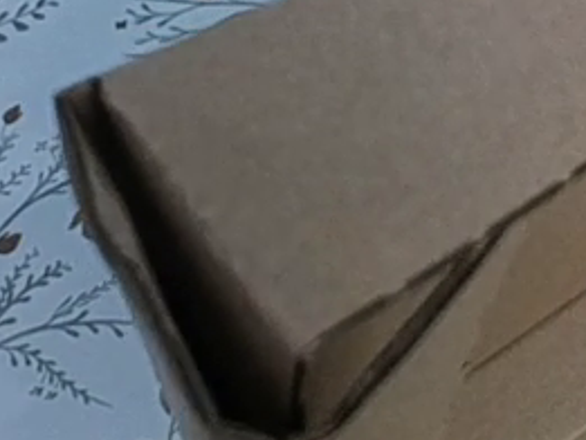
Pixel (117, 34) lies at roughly 237 mm from the camera.
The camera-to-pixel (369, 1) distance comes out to 59 mm.
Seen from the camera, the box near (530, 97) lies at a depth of 54 mm.
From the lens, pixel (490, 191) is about 49 mm away.
